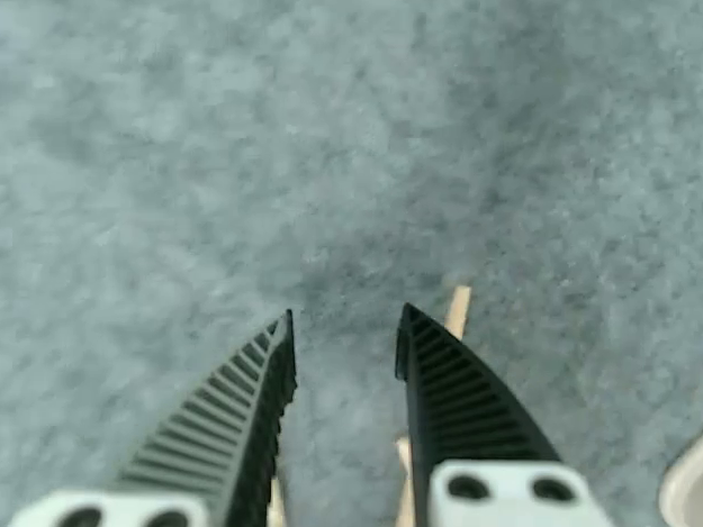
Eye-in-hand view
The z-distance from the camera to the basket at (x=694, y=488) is 17 centimeters.
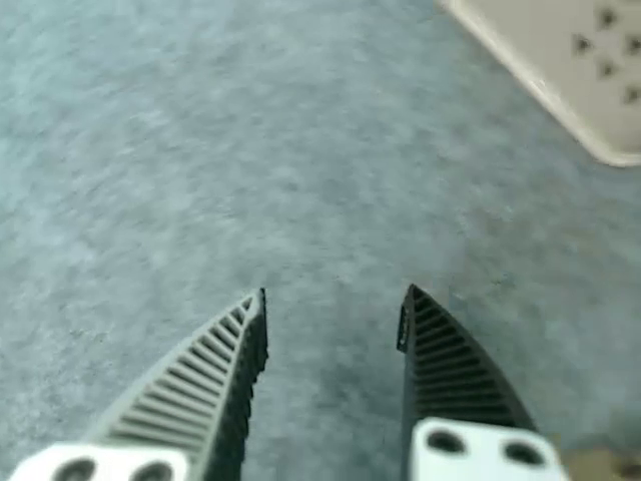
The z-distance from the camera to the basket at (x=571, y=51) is 21 centimeters.
